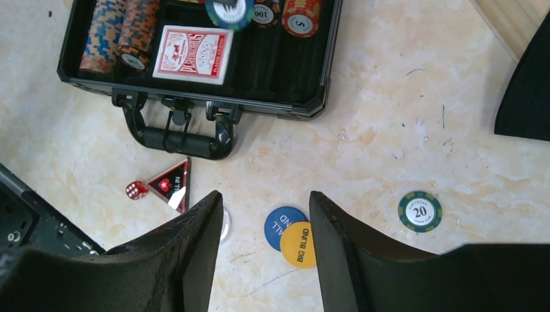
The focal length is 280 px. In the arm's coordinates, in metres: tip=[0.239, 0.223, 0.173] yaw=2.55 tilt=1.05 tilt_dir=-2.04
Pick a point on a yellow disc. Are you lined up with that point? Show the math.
Yellow disc: pixel (296, 238)
Spot straight below the gripper: (302, 201)
Error right in the picture ≈ -0.007 m
Error up in the picture ≈ -0.038 m
Picture right, in the arm's axes = (cos(yaw), sin(yaw)) = (cos(2.55), sin(2.55)) = (-0.830, 0.558)
Picture up, in the arm's axes = (-sin(yaw), cos(yaw)) = (-0.558, -0.830)
Move = error right × picture right + error up × picture up = -0.007 × (-0.830, 0.558) + (-0.038) × (-0.558, -0.830) = (0.027, 0.028) m
New position = tip + move = (0.239, 0.223) + (0.027, 0.028) = (0.266, 0.251) m
Distance to move = √(0.027² + 0.028²) = 0.039 m
Lined up (within 0.02 m)? 0.039 ≥ 0.02, so no
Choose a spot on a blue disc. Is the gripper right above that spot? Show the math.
Blue disc: pixel (285, 216)
Spot straight below the gripper: (302, 201)
Error right in the picture ≈ -0.019 m
Error up in the picture ≈ -0.015 m
Picture right, in the arm's axes = (cos(yaw), sin(yaw)) = (cos(2.55), sin(2.55)) = (-0.830, 0.558)
Picture up, in the arm's axes = (-sin(yaw), cos(yaw)) = (-0.558, -0.830)
Move = error right × picture right + error up × picture up = -0.019 × (-0.830, 0.558) + (-0.015) × (-0.558, -0.830) = (0.024, 0.002) m
New position = tip + move = (0.239, 0.223) + (0.024, 0.002) = (0.263, 0.225) m
Distance to move = √(0.024² + 0.002²) = 0.024 m
Lined up (within 0.02 m)? 0.024 ≥ 0.02, so no
